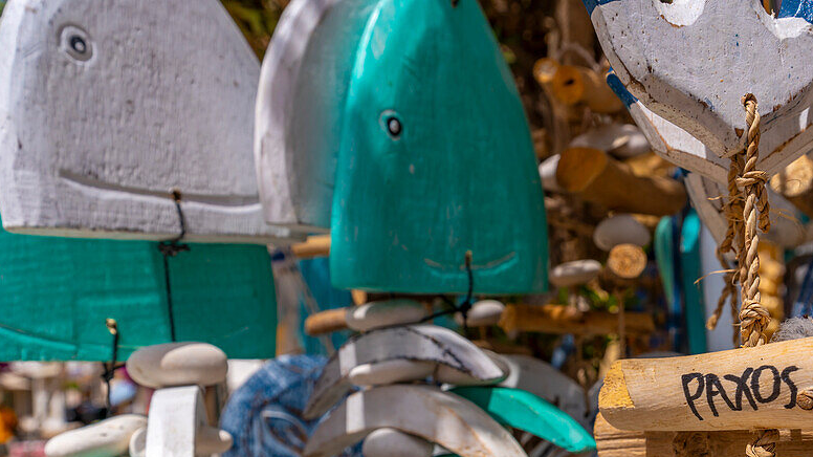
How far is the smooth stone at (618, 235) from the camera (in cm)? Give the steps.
Opposite edges: (592, 237), (648, 229)
Physical span ≈ 2.6 cm
Span in the image = √((648 - 592)² + (237 - 229)²) = 57 px
Focal length ≈ 1110 px
Depth = focal length · physical span / span in the image = 1110 · 2.6 / 57 = 50.6 cm
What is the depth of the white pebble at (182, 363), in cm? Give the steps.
Opposite edges: (126, 368), (227, 362)
Physical span ≈ 3.5 cm
Span in the image = √((227 - 126)² + (368 - 362)²) = 101 px
Depth = focal length · physical span / span in the image = 1110 · 3.5 / 101 = 38.5 cm
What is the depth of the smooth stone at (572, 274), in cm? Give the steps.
Opposite edges: (548, 278), (601, 266)
Physical span ≈ 2.5 cm
Span in the image = √((601 - 548)² + (278 - 266)²) = 54 px
Depth = focal length · physical span / span in the image = 1110 · 2.5 / 54 = 51.4 cm
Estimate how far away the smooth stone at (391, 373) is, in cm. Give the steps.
Opposite edges: (347, 377), (436, 365)
Physical span ≈ 3.4 cm
Span in the image = √((436 - 347)² + (377 - 365)²) = 90 px
Depth = focal length · physical span / span in the image = 1110 · 3.4 / 90 = 41.9 cm
